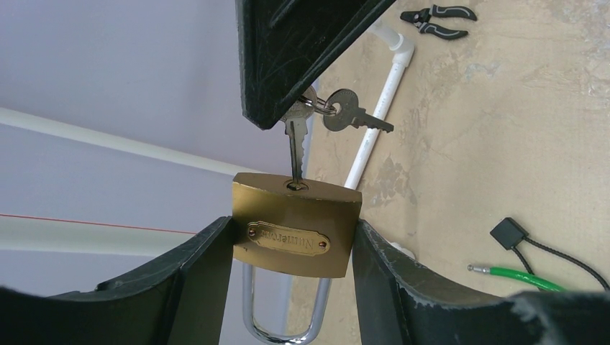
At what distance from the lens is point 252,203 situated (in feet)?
0.43

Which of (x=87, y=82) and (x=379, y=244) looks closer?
(x=379, y=244)

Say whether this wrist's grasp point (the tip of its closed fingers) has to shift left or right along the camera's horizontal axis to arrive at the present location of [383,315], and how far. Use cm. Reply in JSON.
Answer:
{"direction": "right", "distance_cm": 2.8}

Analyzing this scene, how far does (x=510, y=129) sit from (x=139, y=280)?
508mm

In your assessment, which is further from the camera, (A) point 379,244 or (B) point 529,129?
(B) point 529,129

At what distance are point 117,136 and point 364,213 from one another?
50.5cm

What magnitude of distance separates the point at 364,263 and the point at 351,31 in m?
0.08

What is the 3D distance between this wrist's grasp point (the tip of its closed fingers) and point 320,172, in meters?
0.63

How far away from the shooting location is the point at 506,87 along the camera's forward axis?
461 millimetres

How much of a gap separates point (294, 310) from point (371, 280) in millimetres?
725

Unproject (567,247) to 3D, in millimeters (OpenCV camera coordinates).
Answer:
(314, 88, 372)

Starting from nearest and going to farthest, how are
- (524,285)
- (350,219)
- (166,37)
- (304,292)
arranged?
(350,219)
(524,285)
(166,37)
(304,292)

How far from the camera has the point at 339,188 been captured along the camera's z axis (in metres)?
0.14

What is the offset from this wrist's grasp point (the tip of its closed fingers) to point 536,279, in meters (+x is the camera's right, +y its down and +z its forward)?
(0.291, 0.106, 0.233)

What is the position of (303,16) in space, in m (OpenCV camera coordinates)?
(-0.002, -0.055, 0.106)

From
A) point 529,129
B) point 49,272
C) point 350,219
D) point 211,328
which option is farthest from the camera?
point 49,272

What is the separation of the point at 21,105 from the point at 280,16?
608 mm

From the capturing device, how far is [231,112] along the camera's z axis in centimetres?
72.4

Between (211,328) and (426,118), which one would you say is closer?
(211,328)

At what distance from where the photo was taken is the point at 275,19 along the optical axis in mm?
104

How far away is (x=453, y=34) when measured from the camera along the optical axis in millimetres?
540

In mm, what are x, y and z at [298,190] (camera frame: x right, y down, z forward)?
(-5, 6, 132)

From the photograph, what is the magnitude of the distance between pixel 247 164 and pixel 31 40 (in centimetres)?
43.9

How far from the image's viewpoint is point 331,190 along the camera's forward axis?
0.444 feet

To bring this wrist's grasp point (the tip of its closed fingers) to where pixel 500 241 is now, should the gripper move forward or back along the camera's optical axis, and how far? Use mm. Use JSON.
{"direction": "forward", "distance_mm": 266}

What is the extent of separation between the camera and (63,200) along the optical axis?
535mm

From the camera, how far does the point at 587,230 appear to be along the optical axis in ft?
1.18
